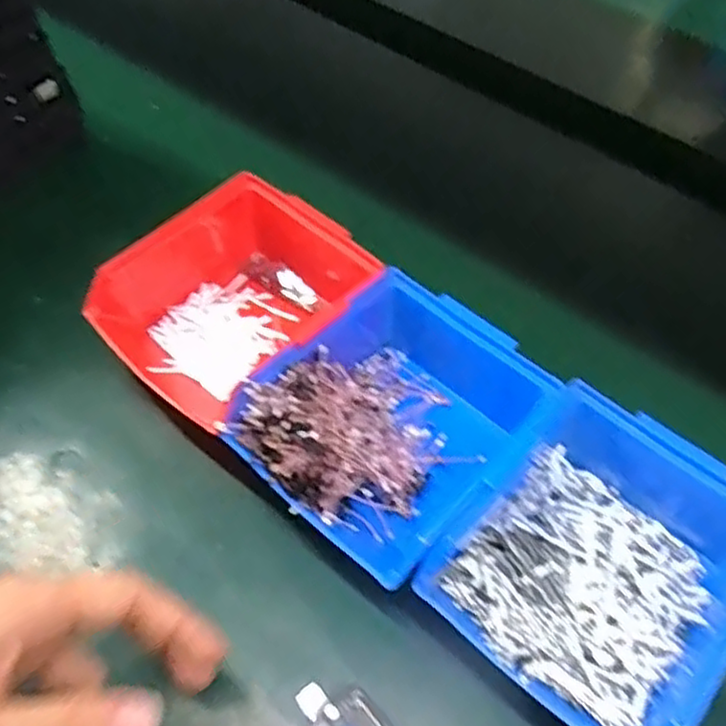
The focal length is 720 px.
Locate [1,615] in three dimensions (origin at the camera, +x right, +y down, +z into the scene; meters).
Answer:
(-0.131, 0.091, 0.260)

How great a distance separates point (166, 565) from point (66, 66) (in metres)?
0.359

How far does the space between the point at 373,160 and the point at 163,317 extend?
15.00 inches

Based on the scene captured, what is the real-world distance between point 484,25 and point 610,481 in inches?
32.19

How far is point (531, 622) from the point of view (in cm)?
33.9

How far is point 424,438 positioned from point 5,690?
23.7 cm

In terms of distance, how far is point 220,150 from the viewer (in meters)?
0.620

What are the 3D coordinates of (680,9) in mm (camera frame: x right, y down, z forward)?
(428, -477, 968)

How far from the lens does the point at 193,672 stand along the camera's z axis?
12.09 inches

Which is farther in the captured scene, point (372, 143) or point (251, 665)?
point (372, 143)

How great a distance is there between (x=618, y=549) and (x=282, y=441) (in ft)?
0.592

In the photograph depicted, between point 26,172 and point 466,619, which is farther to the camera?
point 26,172

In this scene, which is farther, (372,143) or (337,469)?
(372,143)

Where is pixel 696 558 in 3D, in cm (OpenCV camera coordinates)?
(17.5, 10.2, 37.6)

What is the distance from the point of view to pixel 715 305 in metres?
0.689

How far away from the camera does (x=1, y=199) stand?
1.659ft

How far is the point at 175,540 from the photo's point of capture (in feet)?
1.275

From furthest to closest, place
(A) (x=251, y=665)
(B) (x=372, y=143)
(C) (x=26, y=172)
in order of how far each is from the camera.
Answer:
1. (B) (x=372, y=143)
2. (C) (x=26, y=172)
3. (A) (x=251, y=665)

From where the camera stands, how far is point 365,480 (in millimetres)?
373

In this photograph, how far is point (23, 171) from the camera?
20.11 inches

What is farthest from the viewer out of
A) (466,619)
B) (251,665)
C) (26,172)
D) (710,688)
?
(26,172)

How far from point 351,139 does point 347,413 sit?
0.453m

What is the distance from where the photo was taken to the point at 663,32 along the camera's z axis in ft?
3.261
